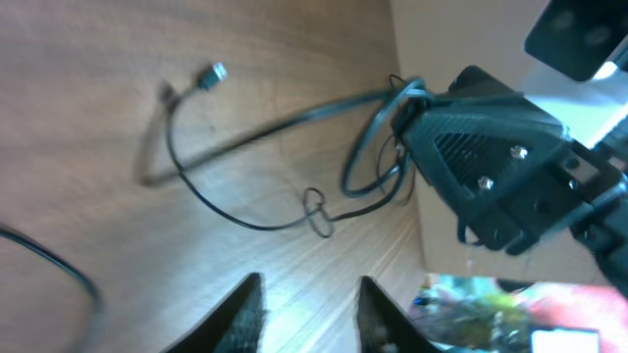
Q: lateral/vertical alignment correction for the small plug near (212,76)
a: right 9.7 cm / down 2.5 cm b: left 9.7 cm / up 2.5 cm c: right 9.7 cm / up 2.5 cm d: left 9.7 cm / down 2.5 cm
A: b: left 9.7 cm / up 2.5 cm
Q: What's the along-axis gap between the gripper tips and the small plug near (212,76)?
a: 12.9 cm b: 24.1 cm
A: b: 24.1 cm
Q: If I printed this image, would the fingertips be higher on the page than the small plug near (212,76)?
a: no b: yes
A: a: no
